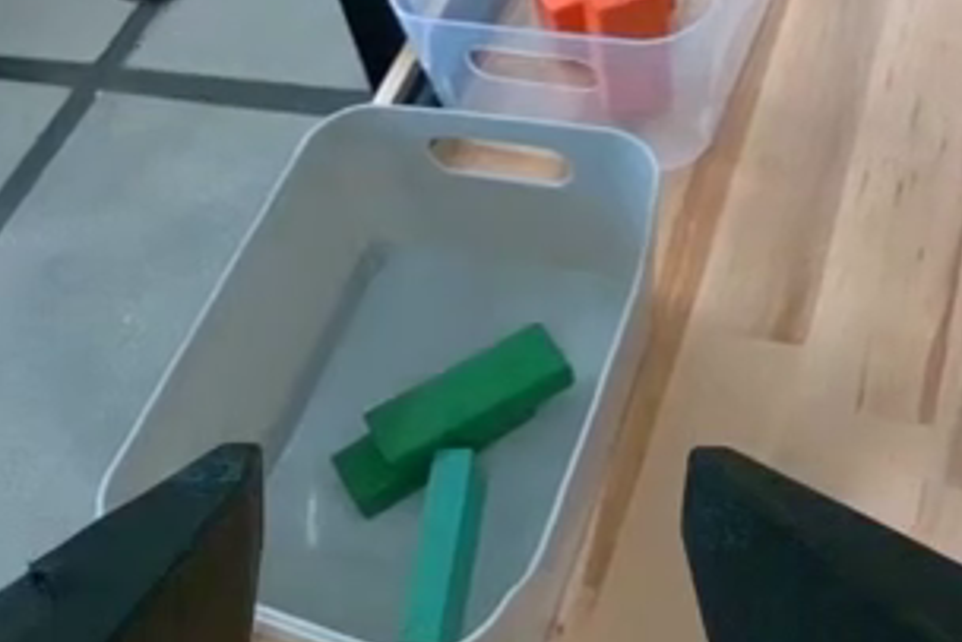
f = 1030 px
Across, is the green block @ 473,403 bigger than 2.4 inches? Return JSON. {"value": false}
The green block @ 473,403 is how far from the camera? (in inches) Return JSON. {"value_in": 14.6}
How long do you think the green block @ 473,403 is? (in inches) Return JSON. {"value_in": 2.9}
